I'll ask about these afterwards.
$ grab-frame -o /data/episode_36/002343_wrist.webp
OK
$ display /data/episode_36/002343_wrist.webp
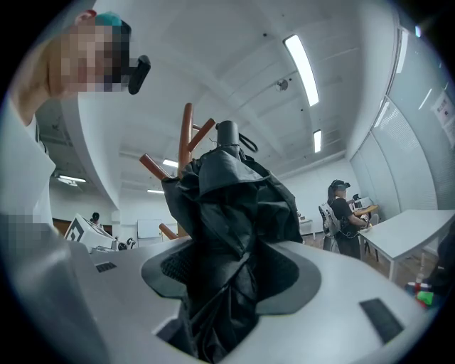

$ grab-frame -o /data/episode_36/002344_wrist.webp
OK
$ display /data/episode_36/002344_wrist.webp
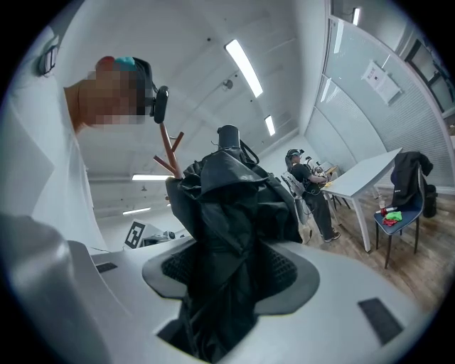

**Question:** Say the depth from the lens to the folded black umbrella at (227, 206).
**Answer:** about 0.10 meters

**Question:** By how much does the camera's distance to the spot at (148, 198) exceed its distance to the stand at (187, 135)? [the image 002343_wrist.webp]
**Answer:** about 4.27 meters

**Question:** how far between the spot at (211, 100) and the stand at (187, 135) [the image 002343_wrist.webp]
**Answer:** about 2.79 meters

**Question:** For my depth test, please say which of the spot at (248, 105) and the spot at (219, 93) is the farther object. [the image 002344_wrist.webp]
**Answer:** the spot at (248, 105)

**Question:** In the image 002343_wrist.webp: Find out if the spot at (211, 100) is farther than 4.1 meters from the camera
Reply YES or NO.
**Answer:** NO

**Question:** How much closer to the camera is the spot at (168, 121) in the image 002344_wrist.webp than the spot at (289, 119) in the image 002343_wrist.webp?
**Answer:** 0.49 meters

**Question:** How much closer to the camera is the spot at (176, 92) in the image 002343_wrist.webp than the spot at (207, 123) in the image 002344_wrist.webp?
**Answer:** 1.52 meters

